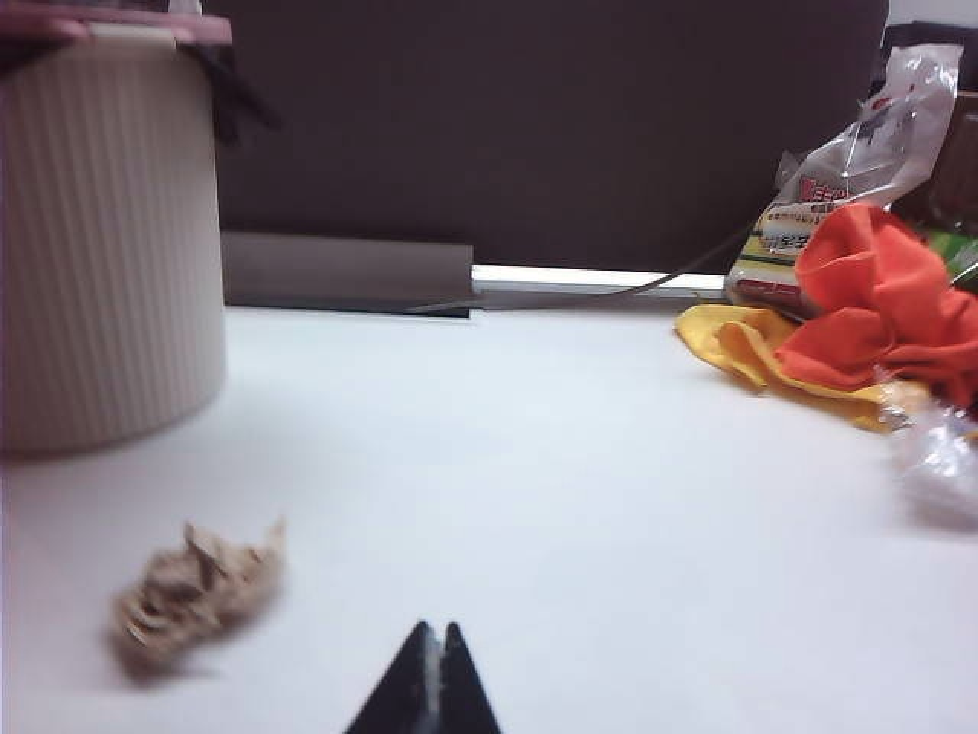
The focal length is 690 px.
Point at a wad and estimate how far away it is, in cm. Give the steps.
Pixel: (197, 589)
Edge pixels: (173, 547), (228, 633)
Size in the image = sqrt((228 - 173)**2 + (633 - 547)**2) = 102 px
Real size ~ 5.0 cm
Distance from the camera = focal length * real size / size in the image = 690 * 5.0 / 102 = 33.8 cm
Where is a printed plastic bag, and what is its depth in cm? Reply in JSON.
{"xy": [856, 168], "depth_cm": 67.1}
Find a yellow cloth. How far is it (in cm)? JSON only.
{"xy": [748, 343], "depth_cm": 60.7}
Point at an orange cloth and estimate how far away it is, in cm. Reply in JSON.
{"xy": [877, 305], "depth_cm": 58.0}
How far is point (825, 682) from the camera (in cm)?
31.0
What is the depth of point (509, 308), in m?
0.76
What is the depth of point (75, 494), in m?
0.42
